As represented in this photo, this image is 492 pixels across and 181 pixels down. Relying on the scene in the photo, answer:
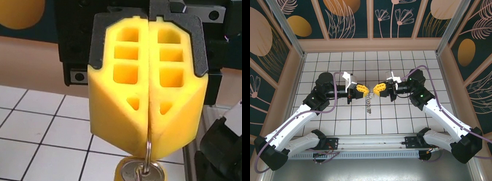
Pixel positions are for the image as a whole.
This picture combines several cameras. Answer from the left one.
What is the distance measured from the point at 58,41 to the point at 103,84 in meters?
0.07

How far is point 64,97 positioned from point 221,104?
1.405 ft

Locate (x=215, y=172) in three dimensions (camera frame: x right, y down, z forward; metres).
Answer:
(0.161, 0.138, 0.479)

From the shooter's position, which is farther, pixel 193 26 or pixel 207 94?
pixel 207 94

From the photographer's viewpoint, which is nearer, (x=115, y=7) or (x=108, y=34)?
(x=108, y=34)

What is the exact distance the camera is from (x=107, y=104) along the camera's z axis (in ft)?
0.37

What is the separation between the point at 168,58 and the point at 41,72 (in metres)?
0.72

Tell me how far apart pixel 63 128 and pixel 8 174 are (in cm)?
16.0

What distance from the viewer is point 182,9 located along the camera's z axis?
14.8 centimetres

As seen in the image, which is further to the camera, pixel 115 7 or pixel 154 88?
pixel 115 7

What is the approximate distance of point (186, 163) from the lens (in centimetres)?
58.5

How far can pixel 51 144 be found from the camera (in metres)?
0.60

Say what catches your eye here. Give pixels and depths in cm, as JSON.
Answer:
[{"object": "key", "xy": [152, 173], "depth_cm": 11.0}]

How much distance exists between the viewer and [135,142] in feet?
0.35

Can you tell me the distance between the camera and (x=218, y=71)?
179mm

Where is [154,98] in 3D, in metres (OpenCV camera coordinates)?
(0.013, 0.003, 0.110)

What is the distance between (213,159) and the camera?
458mm

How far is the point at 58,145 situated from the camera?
601 mm
